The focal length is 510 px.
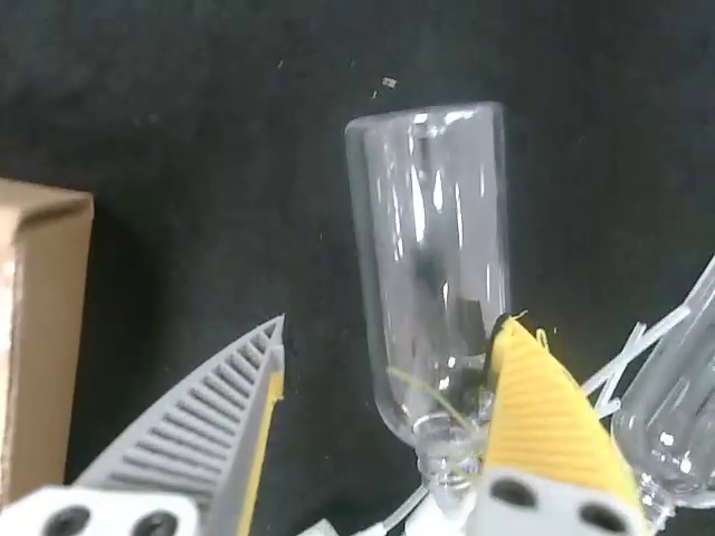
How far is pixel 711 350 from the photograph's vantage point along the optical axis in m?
0.17

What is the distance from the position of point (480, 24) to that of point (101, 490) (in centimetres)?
15.7

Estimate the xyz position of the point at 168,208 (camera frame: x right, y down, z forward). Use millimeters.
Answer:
(-53, -16, 154)

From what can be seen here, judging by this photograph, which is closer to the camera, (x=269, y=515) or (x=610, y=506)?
(x=610, y=506)

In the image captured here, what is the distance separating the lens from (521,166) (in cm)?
16.6

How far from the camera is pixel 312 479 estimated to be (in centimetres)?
17.2

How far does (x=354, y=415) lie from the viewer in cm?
17.1

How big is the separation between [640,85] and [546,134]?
0.117 ft

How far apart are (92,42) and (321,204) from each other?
0.08 m

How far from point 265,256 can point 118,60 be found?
0.07m

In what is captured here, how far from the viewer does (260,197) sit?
15.7 cm

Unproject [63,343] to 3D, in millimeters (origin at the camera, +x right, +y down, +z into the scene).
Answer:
(-79, 23, 144)

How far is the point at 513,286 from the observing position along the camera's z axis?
0.17m

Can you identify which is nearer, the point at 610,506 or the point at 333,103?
the point at 610,506

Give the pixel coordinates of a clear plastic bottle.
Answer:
(431,246)

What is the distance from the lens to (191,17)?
14.8 centimetres

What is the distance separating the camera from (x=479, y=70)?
6.31 inches
